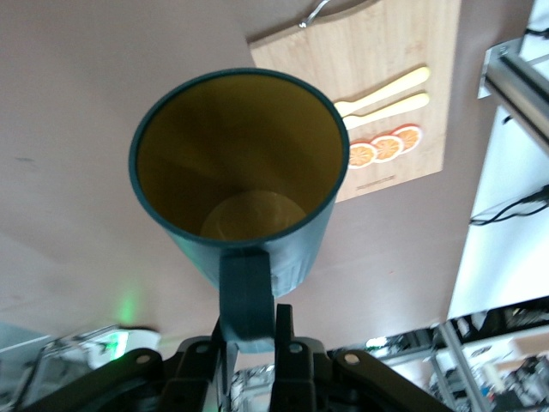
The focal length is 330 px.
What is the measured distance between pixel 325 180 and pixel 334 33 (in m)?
0.294

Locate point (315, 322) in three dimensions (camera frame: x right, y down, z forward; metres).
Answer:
(0.134, 0.396, 1.167)

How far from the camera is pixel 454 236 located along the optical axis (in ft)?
2.702

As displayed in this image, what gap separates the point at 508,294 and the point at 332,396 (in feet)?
4.733

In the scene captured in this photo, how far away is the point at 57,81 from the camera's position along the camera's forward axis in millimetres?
390

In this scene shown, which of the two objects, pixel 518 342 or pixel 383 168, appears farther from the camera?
pixel 518 342

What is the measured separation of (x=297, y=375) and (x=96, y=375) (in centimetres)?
6.2

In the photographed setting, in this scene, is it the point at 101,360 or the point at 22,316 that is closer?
the point at 22,316

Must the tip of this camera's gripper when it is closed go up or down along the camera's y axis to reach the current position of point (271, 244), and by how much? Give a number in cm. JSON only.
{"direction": "up", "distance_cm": 5.1}

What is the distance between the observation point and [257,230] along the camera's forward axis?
0.621ft

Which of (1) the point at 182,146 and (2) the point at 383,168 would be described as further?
(2) the point at 383,168

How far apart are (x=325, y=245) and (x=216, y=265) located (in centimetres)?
66.5

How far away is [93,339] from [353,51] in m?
1.017

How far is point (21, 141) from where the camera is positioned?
0.446 m

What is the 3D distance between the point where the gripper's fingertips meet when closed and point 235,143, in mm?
96

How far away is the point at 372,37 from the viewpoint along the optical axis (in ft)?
1.268

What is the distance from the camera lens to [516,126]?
554 mm

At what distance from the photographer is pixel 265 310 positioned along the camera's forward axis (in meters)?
0.108

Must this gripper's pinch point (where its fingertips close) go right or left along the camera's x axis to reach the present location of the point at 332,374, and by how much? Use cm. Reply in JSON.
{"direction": "right", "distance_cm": 2.9}

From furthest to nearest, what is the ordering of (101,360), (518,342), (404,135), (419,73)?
(518,342) → (101,360) → (404,135) → (419,73)

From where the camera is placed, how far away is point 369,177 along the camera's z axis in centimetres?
58.3

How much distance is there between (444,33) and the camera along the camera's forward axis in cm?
39.6

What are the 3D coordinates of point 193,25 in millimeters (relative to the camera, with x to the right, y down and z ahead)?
(-93, -204, 365)

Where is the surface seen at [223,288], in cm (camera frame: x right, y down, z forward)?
(-1.8, 2.6, 10.9)

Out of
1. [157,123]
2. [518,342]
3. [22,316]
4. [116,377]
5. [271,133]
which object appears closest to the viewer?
[116,377]

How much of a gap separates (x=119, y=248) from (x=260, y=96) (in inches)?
24.43

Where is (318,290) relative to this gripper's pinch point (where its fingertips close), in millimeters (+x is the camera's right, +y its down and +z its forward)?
(130, 171, 795)
